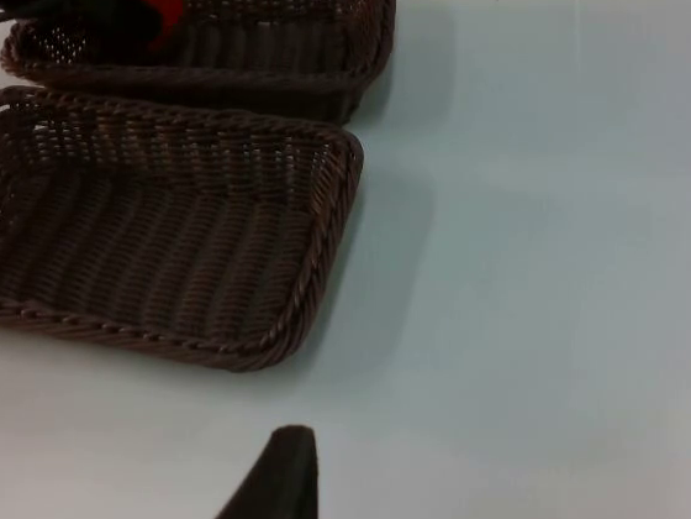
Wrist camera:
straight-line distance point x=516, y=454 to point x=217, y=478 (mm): 163
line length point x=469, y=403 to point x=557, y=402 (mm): 49
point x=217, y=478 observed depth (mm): 411
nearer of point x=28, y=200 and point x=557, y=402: point x=557, y=402
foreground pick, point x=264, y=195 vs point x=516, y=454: point x=516, y=454
